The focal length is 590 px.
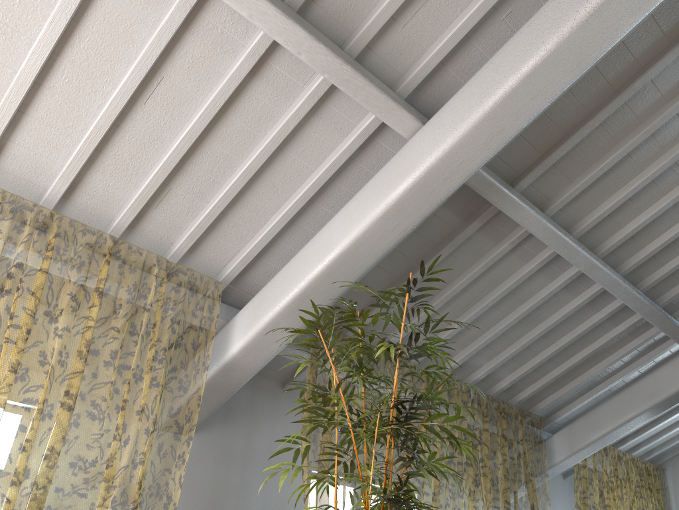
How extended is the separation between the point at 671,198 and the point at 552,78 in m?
2.31

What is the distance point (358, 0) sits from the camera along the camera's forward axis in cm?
316

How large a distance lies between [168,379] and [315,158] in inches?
260

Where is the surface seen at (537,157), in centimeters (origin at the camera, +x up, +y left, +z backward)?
(70, -141, -418)

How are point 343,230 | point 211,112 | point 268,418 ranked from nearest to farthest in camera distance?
point 211,112, point 343,230, point 268,418

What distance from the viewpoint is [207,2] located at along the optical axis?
9.84 feet

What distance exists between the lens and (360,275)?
3776 mm

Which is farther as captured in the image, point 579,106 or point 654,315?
point 654,315

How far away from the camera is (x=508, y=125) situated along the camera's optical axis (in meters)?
3.21

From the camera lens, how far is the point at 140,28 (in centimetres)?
302

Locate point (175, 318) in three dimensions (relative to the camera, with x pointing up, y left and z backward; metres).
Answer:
(-1.07, 2.76, -9.89)

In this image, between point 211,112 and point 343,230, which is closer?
point 211,112

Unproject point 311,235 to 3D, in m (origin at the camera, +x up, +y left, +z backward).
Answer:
(0.14, 0.20, -4.23)

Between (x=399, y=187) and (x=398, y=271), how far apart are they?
141cm

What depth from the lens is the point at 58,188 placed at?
3.47m

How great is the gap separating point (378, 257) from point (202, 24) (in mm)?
1672

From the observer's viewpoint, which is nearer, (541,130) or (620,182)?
(541,130)

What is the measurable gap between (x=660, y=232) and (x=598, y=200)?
2.88 feet

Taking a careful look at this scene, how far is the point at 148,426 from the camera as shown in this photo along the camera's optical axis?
908cm

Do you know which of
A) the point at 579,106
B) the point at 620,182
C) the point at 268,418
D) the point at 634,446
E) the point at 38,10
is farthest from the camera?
the point at 634,446

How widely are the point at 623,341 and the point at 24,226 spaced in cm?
939

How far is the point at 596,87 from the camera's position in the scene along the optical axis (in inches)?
153

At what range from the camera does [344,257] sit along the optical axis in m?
3.63
